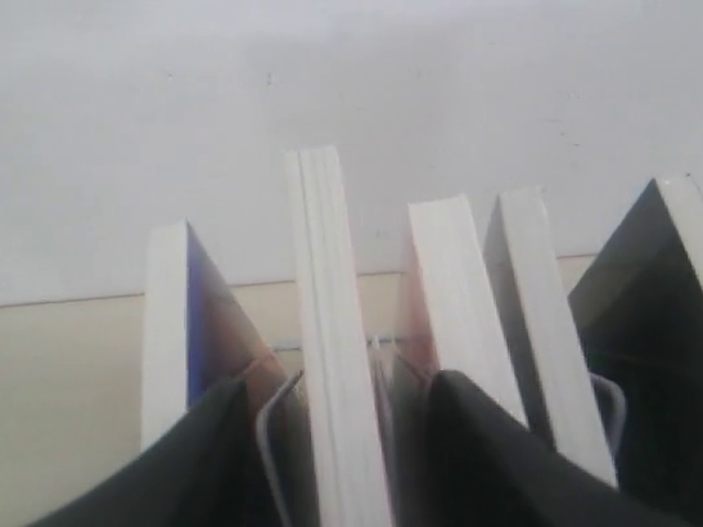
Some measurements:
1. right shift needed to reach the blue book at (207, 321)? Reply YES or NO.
NO.
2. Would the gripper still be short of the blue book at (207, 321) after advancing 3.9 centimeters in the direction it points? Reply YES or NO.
YES.
